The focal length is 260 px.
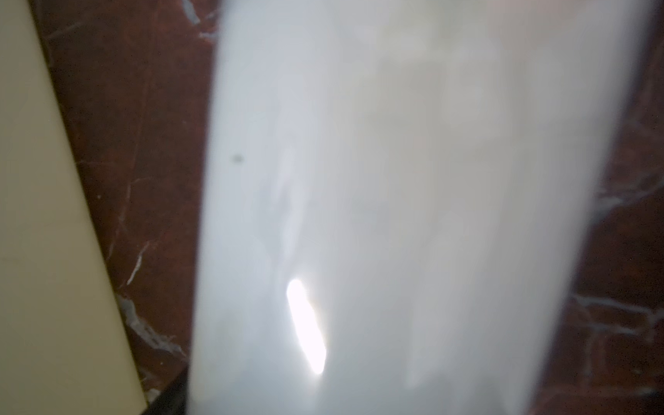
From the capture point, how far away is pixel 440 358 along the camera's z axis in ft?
0.306

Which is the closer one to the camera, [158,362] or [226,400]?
[226,400]

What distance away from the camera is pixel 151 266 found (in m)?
0.100

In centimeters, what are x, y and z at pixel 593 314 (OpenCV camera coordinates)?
(9.0, 3.4, 9.4)

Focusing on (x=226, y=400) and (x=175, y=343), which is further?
(x=175, y=343)

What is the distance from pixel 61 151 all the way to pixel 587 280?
0.629ft

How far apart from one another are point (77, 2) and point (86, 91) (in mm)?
29

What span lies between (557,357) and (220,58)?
0.155m

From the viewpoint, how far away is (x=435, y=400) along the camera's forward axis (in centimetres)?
8.4

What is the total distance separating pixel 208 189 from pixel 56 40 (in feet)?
0.247

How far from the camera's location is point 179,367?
0.106 metres

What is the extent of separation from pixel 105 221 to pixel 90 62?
56 millimetres

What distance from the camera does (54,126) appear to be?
0.293 feet

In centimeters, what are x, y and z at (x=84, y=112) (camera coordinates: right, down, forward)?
(-9.4, -3.4, 9.3)

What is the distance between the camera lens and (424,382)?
9.0 cm

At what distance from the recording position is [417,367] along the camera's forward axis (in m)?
0.090

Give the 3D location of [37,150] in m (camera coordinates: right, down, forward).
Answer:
(-0.102, -0.018, 0.084)

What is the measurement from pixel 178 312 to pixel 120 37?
3.87 inches

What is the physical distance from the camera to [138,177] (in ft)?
0.314

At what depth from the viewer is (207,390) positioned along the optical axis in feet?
0.248
